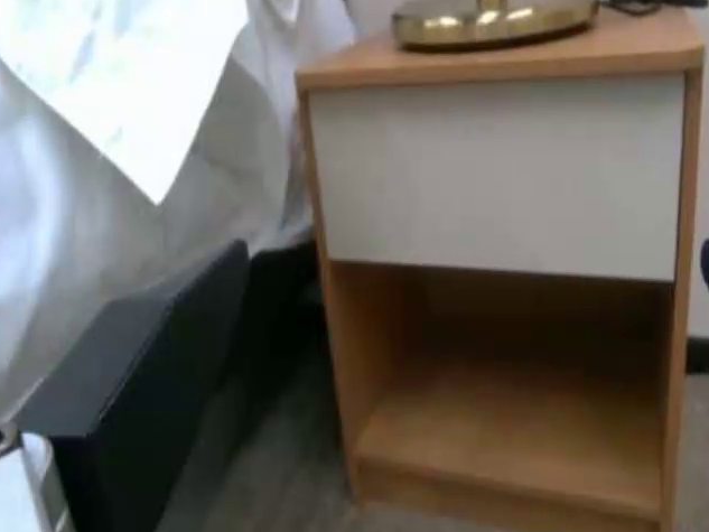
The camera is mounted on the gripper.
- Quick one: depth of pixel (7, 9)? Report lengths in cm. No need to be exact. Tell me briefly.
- Pixel (7, 9) is at a depth of 36 cm.
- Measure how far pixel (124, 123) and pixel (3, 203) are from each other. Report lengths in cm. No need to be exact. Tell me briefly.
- In the real scene, pixel (124, 123) and pixel (3, 203) are separated by 8 cm, point to point.
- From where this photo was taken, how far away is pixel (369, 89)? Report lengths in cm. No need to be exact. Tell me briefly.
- Measured from the camera, pixel (369, 89) is 55 cm away.
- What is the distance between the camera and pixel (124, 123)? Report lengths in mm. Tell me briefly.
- The camera is separated from pixel (124, 123) by 349 mm.
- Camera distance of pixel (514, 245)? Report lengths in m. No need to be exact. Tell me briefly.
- Measured from the camera, pixel (514, 245) is 0.54 m away.
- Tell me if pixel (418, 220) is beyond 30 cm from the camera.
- Yep
